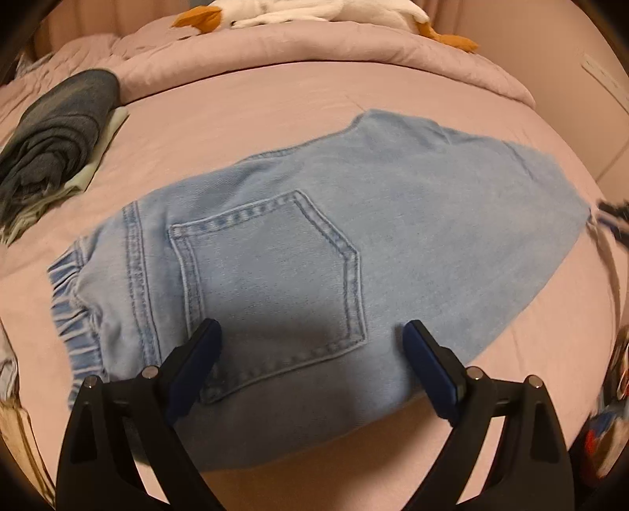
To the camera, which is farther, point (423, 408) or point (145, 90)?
point (145, 90)

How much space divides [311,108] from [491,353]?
11.05 inches

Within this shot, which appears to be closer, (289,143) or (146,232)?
(146,232)

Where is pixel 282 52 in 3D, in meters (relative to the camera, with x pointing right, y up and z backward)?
(-0.056, 0.341, -0.293)

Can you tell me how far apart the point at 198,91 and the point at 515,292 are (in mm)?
435

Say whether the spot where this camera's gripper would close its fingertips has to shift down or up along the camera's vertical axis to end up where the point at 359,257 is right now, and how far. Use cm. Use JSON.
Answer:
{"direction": "up", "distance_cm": 3.5}

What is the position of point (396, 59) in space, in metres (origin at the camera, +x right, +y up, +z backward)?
(0.165, 0.404, -0.348)

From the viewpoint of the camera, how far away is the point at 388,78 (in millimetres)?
314

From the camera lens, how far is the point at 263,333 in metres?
0.11

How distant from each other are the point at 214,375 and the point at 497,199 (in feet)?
0.87

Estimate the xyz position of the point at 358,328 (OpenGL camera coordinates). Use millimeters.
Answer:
(21, -36, -116)

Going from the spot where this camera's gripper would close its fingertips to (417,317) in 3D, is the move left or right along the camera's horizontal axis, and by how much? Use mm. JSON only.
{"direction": "right", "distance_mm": 56}

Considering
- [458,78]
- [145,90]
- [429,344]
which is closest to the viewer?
[429,344]

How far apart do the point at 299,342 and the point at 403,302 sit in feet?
0.20

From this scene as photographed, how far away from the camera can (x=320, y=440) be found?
89 millimetres

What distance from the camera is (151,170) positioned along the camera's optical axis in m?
0.17

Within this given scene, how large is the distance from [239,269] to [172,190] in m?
0.07

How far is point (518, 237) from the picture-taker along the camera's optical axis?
0.16m

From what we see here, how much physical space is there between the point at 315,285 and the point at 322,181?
0.229 feet

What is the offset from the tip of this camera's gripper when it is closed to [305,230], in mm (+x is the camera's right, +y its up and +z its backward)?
(-5, 50, -6)

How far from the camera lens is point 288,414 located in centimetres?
9.2

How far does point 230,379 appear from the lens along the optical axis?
96 millimetres

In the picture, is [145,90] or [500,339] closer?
[500,339]

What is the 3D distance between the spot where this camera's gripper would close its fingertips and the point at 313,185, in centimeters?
8.3

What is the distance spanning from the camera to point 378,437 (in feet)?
0.31

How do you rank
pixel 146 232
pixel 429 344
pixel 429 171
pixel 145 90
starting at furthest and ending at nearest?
pixel 145 90
pixel 429 171
pixel 146 232
pixel 429 344

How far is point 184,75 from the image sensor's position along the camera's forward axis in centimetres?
26.1
